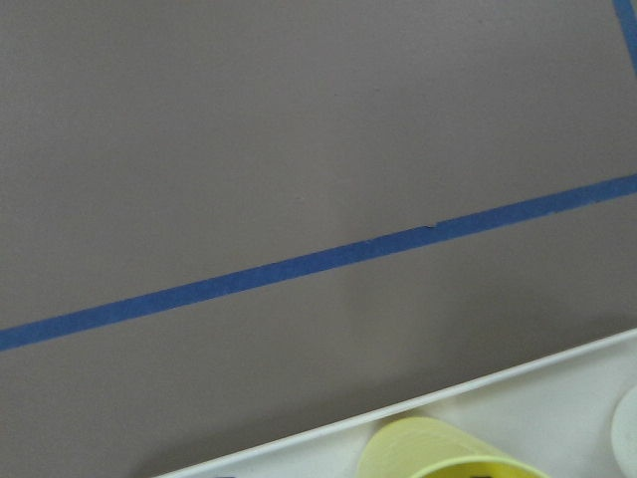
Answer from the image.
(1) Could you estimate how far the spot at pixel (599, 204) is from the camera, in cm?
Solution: 23.7 centimeters.
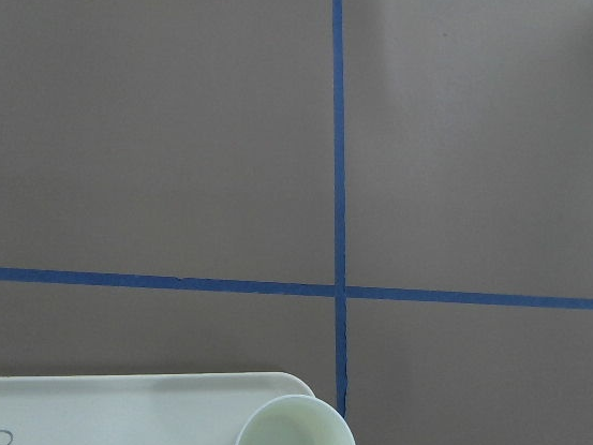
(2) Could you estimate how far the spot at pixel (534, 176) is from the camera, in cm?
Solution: 49.9 centimeters.
